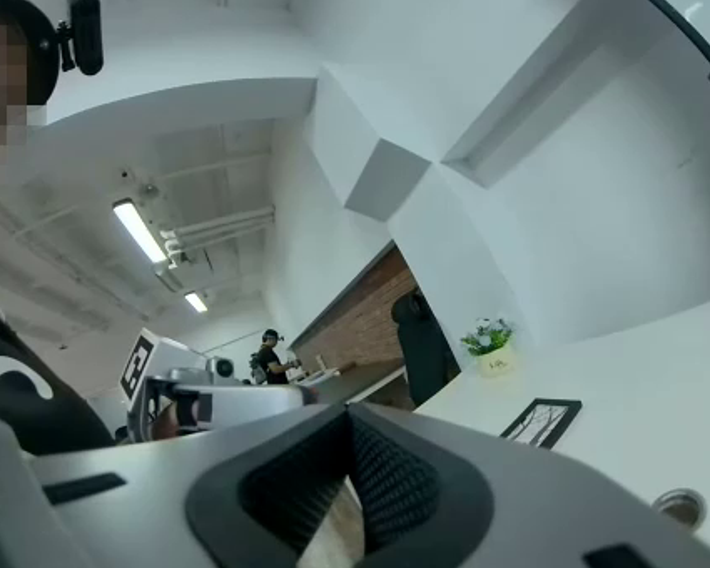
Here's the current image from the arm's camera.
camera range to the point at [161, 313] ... 476.7 centimetres.
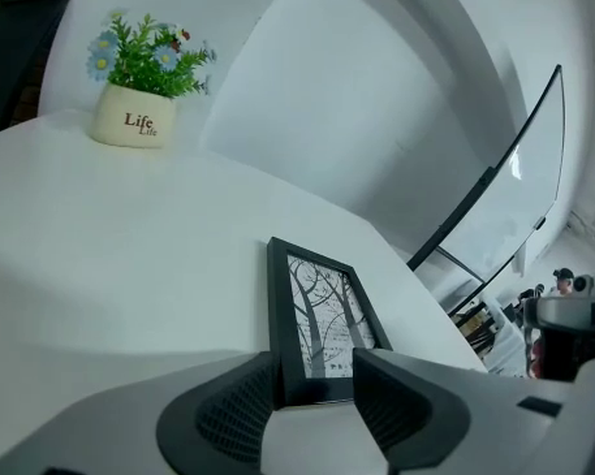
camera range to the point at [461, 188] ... 84.0 centimetres.
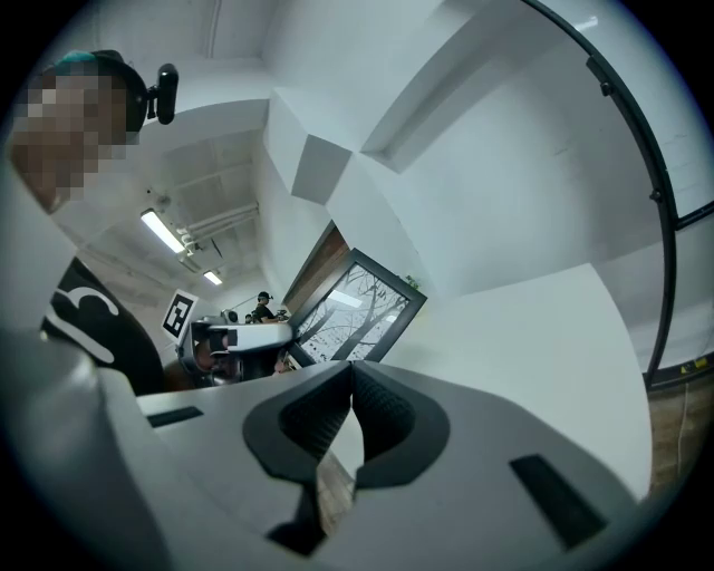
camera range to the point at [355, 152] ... 62.3 centimetres.
